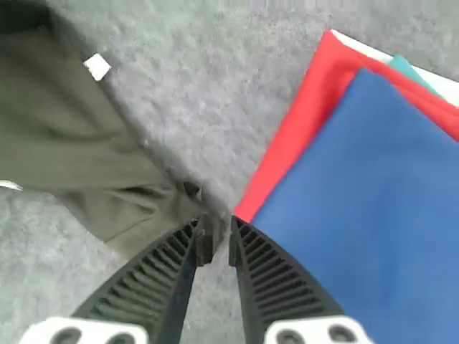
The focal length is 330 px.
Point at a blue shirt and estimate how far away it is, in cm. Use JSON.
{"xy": [373, 201], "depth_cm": 19.8}
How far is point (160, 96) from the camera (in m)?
0.251
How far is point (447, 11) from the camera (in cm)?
24.7
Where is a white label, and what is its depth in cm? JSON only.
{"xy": [97, 67], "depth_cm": 24.6}
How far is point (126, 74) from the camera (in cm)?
24.8
